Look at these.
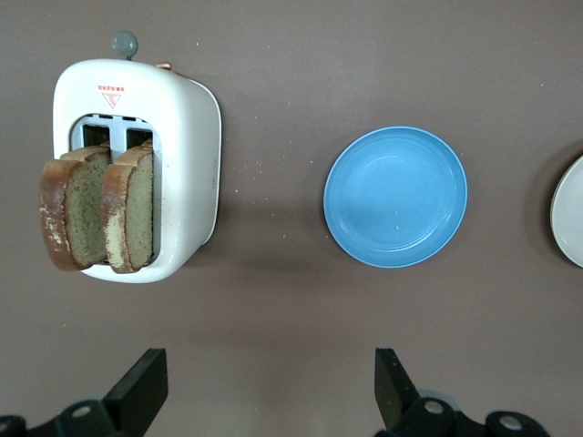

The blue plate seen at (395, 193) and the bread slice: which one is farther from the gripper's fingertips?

blue plate

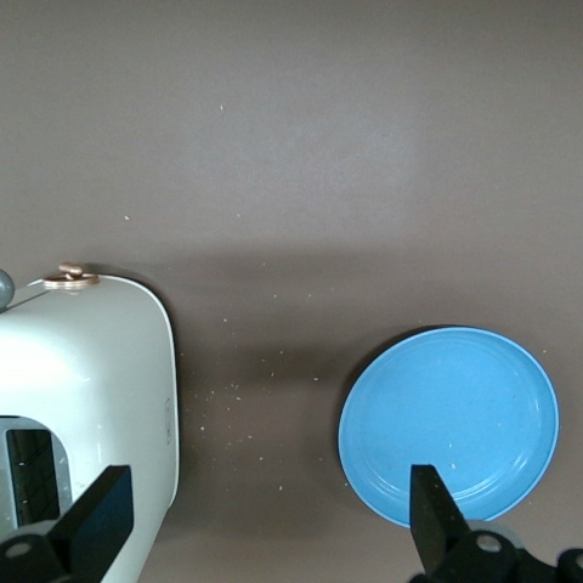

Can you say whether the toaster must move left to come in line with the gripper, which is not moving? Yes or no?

No

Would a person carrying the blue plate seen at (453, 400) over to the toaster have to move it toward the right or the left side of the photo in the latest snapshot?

left

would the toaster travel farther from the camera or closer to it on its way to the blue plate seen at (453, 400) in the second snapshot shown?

farther

